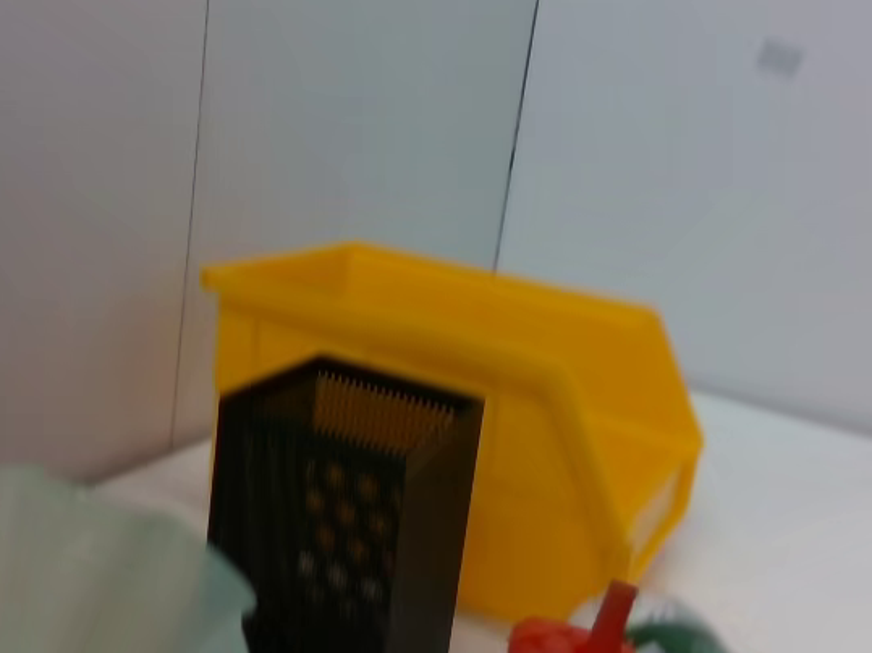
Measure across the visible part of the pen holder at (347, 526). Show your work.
True span ≈ 9.6 cm
Opposite edges: (211, 496), (465, 532)
Span in the image = √((465 − 211)² + (532 − 496)²) = 257 px
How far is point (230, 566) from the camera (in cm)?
33.5
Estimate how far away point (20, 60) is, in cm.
42.2
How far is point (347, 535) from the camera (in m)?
0.318
